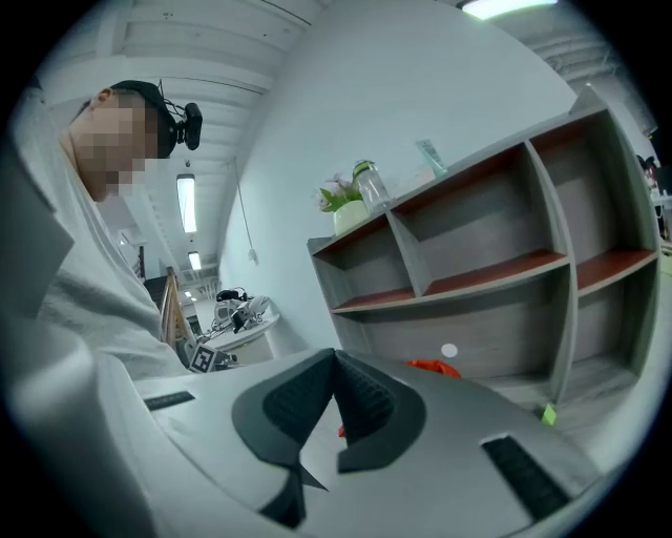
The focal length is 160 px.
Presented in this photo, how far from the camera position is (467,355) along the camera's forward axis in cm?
34.4

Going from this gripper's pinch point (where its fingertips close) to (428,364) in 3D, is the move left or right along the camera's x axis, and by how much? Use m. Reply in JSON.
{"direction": "right", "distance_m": 0.207}

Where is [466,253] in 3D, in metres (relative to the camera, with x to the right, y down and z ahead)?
(0.324, -0.035, 0.327)

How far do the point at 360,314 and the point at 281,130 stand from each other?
1.102m

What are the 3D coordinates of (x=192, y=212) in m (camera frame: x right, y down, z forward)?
(-1.809, -0.694, 1.532)

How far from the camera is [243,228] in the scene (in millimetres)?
1482

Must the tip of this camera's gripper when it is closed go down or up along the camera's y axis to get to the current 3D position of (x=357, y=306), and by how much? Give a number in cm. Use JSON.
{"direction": "down", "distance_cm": 6.1}

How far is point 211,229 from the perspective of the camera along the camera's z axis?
8.542ft

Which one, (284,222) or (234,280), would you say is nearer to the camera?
(284,222)

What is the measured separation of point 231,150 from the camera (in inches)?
53.32

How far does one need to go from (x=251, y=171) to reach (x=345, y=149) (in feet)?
3.510

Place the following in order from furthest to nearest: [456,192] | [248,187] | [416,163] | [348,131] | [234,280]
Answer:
[234,280], [248,187], [348,131], [416,163], [456,192]

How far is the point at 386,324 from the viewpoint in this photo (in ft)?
1.732

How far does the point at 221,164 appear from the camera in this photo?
1.454 m

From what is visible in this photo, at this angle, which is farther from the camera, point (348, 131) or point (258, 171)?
point (258, 171)

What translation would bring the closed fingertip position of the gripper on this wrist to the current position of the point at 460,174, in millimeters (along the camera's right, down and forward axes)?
(240, -227, 119)

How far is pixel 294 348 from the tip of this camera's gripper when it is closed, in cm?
122.5

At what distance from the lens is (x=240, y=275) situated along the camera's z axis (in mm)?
1876

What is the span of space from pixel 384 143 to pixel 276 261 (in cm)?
91.6

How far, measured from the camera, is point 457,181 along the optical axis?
0.829 ft

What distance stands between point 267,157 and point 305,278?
88.8 centimetres

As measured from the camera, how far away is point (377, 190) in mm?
380

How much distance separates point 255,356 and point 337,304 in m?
0.508

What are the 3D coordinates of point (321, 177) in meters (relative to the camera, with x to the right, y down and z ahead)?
(-0.060, -0.382, 0.613)

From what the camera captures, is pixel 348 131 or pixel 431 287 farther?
pixel 348 131

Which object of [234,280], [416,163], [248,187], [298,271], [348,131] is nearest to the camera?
[416,163]

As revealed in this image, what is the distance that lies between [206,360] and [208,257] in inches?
177.85
